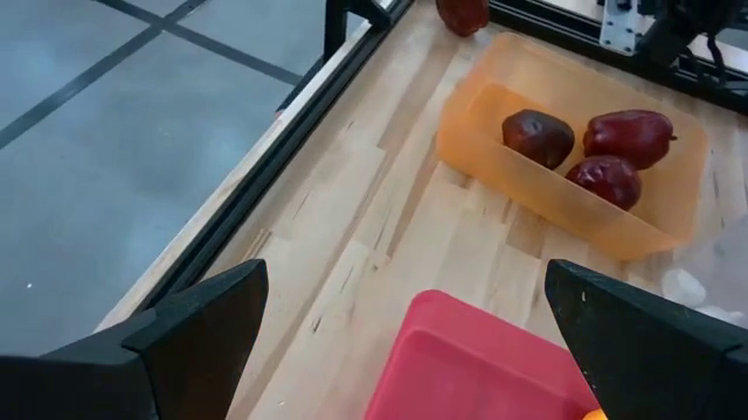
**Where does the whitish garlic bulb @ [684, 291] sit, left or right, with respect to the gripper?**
right

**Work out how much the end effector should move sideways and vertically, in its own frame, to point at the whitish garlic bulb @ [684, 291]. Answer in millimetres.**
298mm right, then 146mm down

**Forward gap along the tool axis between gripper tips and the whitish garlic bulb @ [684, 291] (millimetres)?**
231mm

